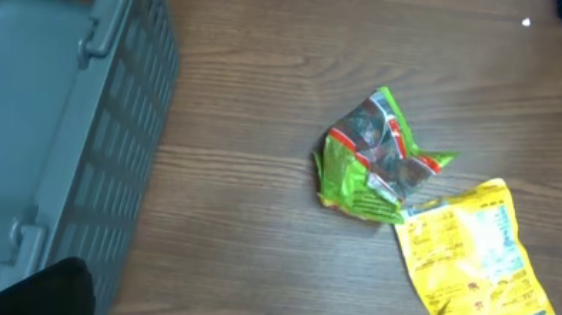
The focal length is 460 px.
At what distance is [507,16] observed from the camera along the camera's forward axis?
552mm

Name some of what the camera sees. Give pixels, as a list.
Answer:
- grey mesh basket (2, 77)

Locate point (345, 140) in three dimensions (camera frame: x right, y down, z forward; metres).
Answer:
(0.067, -0.018, 0.471)

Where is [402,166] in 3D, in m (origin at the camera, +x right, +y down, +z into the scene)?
(0.127, 0.009, 0.474)

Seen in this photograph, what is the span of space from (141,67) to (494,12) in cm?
43.9

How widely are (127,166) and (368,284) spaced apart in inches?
10.62

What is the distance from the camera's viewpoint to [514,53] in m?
0.54

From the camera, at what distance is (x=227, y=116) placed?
0.53 meters

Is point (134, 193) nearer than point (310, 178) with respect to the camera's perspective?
Yes

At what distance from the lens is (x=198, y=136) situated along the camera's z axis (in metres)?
0.53

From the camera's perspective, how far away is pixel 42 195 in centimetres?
24.0

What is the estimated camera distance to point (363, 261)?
49.6cm

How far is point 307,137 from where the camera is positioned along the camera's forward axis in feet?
1.72

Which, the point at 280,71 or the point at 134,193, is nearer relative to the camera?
the point at 134,193

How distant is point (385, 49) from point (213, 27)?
0.21 m

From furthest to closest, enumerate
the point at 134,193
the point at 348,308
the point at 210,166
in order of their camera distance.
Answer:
1. the point at 210,166
2. the point at 348,308
3. the point at 134,193

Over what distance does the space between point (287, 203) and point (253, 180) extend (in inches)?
1.77

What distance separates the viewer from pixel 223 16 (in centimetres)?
55.7
